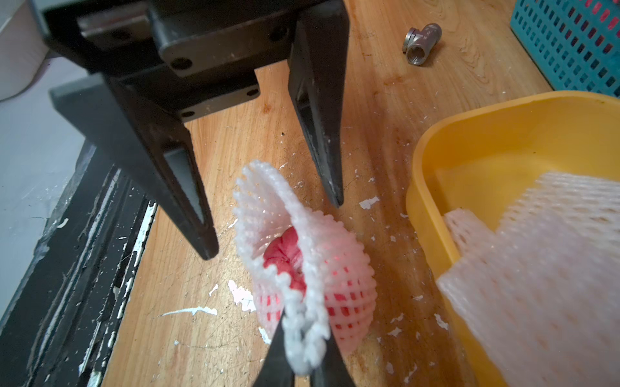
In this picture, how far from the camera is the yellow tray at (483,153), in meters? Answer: 0.22 meters
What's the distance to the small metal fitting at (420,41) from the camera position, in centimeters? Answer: 31 centimeters
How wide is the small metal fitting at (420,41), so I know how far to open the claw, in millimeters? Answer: 40 millimeters
